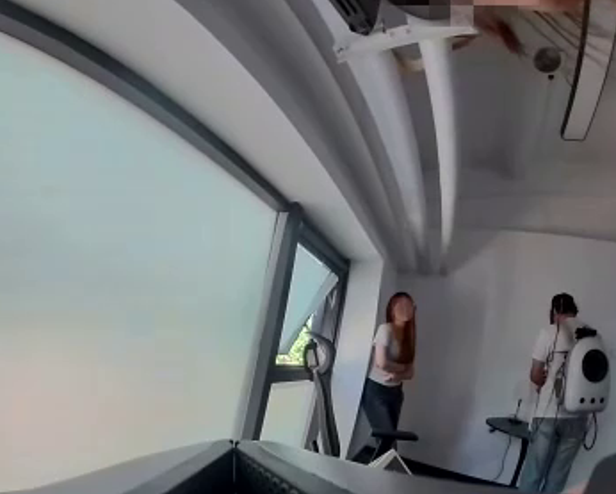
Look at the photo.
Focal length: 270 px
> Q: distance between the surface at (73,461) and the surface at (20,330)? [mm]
451
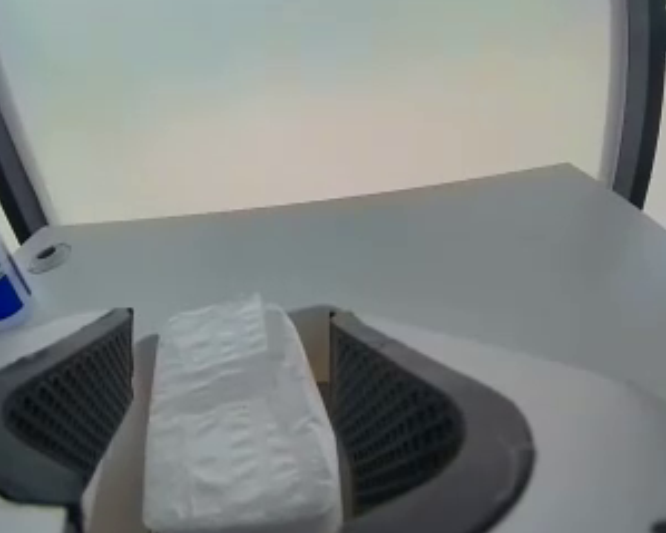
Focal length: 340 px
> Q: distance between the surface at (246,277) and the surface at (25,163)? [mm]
857
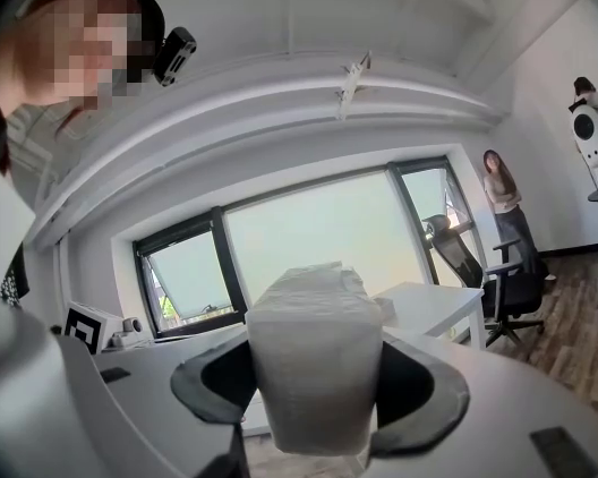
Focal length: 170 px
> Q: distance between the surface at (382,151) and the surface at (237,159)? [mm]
1136
